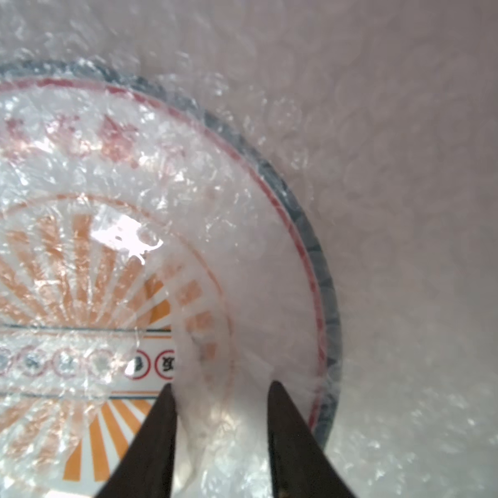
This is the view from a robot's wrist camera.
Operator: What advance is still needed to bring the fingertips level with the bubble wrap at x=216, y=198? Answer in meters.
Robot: 0.040 meters or so.
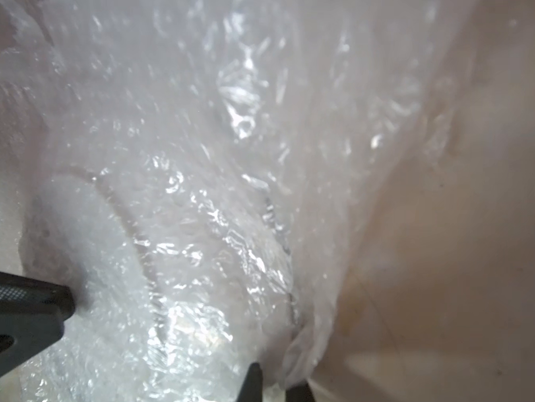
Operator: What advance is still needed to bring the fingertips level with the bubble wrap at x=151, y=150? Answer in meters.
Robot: 0.035 meters or so.
